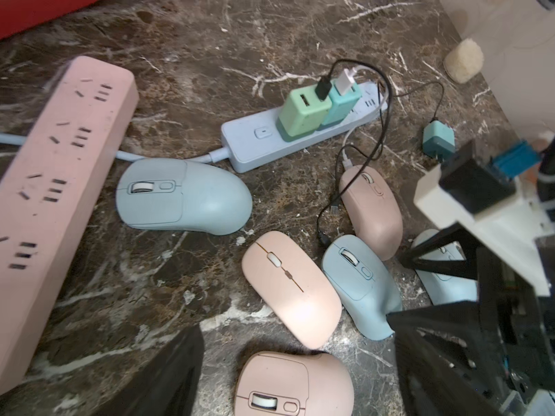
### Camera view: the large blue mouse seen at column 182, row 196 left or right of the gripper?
Left

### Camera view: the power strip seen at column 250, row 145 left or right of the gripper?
Left

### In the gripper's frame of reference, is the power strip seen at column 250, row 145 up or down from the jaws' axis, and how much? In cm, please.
Up by 4 centimeters

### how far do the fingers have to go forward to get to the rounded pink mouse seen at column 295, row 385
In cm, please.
4 centimeters

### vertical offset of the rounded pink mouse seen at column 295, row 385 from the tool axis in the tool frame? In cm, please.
Down by 11 centimeters

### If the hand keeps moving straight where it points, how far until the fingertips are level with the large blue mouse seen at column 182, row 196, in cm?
11 centimeters

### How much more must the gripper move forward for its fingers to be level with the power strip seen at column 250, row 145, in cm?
17 centimeters

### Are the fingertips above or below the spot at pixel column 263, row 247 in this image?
Below

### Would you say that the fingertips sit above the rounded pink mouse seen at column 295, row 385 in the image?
Yes

